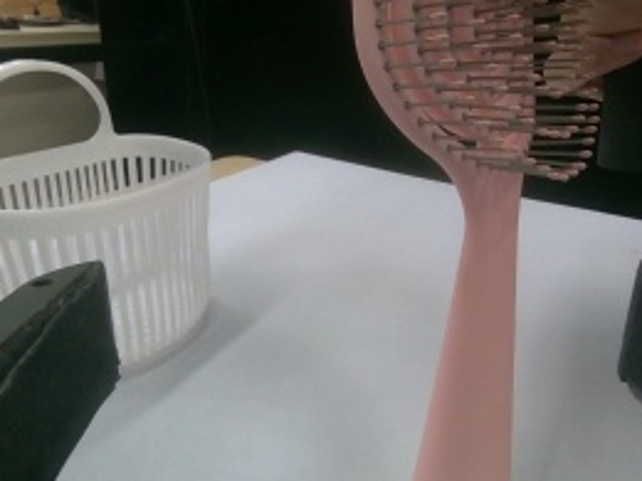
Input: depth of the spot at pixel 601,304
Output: ~36.2 centimeters
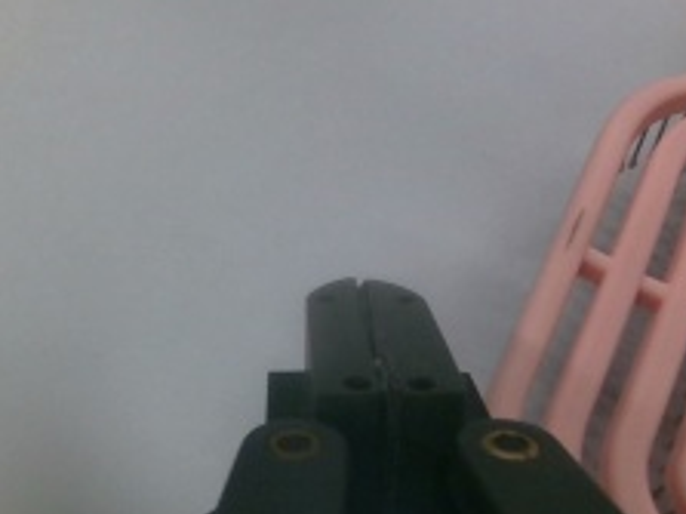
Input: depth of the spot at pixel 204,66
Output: ~19.4 centimeters
